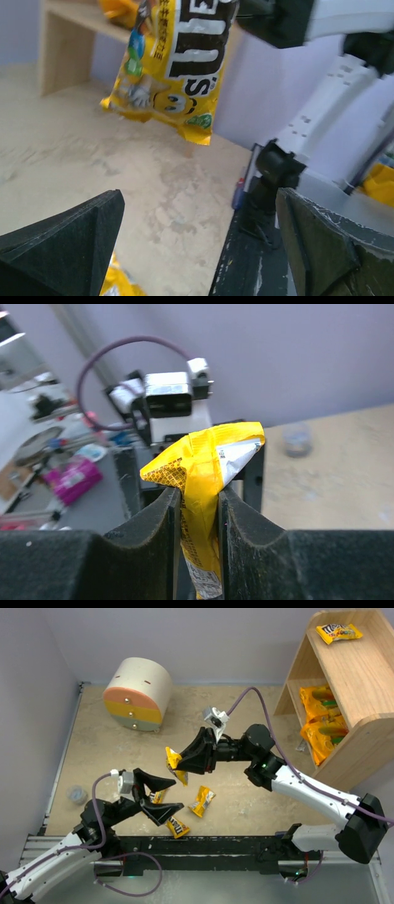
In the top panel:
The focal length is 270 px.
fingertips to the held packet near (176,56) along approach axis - 1.6 centimeters
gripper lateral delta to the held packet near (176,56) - 0.7 centimeters to the left
